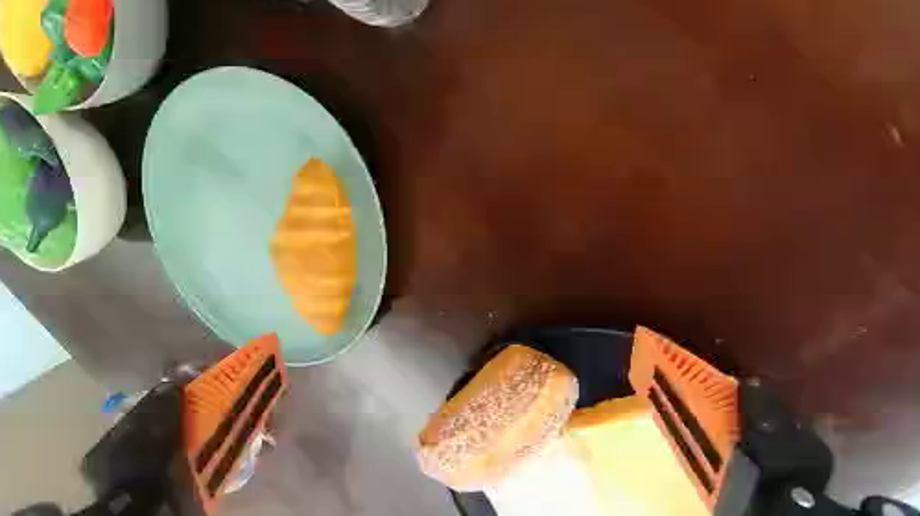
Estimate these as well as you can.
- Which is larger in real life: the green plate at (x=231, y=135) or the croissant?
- The green plate.
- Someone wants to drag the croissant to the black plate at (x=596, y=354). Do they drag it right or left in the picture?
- Right.
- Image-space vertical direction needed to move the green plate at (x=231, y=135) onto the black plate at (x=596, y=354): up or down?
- Down.
